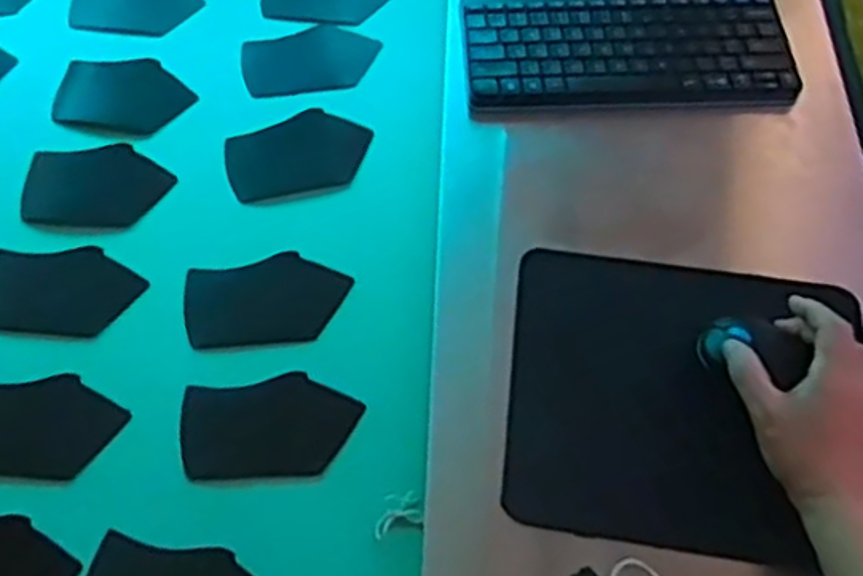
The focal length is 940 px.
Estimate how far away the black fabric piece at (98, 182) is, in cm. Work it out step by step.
Edges: (23, 185), (174, 185)
Actual size: about 13.1 cm
Size in the image = 174 - 23 = 151 px
Distance = focal length * actual size / size in the image = 940 * 13.1 / 151 = 81.5 cm
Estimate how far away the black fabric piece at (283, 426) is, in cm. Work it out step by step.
Edges: (180, 422), (364, 415)
Actual size: about 13.5 cm
Size in the image = sqrt((364 - 180)^2 + (422 - 415)^2) = 184 px
Distance = focal length * actual size / size in the image = 940 * 13.5 / 184 = 69.0 cm
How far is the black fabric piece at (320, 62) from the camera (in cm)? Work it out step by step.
Edges: (240, 66), (380, 49)
Actual size: about 13.6 cm
Size in the image = sqrt((380 - 240)^2 + (66 - 49)^2) = 141 px
Distance = focal length * actual size / size in the image = 940 * 13.6 / 141 = 90.7 cm
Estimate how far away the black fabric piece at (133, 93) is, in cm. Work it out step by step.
Edges: (54, 99), (197, 98)
Actual size: about 13.2 cm
Size in the image = sqrt((197 - 54)^2 + (99 - 98)^2) = 143 px
Distance = focal length * actual size / size in the image = 940 * 13.2 / 143 = 86.8 cm
